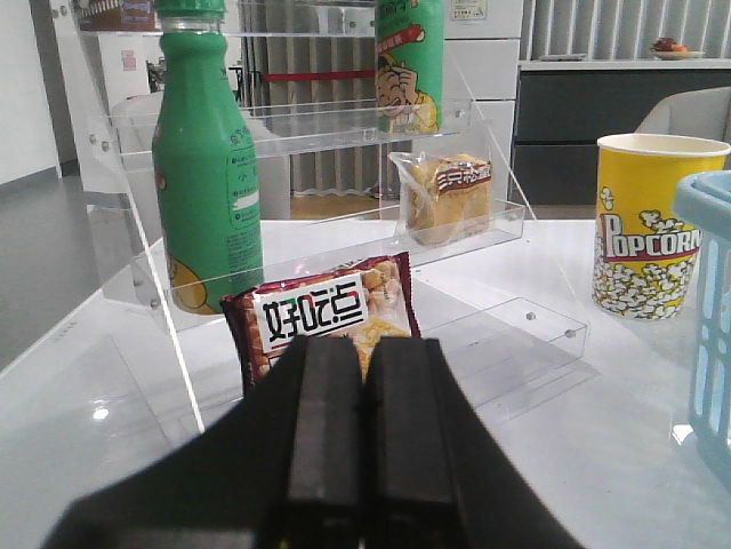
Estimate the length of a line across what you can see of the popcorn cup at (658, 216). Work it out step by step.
Real size ≈ 19.7 cm
Edges: (652, 320), (664, 135)
Apparent size = √((664 − 652)² + (320 − 135)²) = 185 px
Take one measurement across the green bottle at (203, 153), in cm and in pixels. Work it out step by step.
Real size ≈ 6.5 cm
Edges: (152, 160), (254, 148)
Apparent size = √((254 − 152)² + (160 − 148)²) = 103 px
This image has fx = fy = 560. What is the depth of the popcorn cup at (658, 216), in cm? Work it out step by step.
Distance from the camera = focal length × real size / apparent size = 560 × 19.7 / 185 = 59.6 cm
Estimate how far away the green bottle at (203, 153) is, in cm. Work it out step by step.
Distance from the camera = focal length × real size / apparent size = 560 × 6.5 / 103 = 35.3 cm
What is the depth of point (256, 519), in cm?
6.2
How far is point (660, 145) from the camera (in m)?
0.598
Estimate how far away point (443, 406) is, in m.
0.090
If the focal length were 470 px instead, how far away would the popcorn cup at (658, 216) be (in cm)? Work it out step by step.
Distance from the camera = focal length × real size / apparent size = 470 × 19.7 / 185 = 50.0 cm
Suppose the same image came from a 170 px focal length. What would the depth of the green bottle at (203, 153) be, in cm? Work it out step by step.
Distance from the camera = focal length × real size / apparent size = 170 × 6.5 / 103 = 10.7 cm
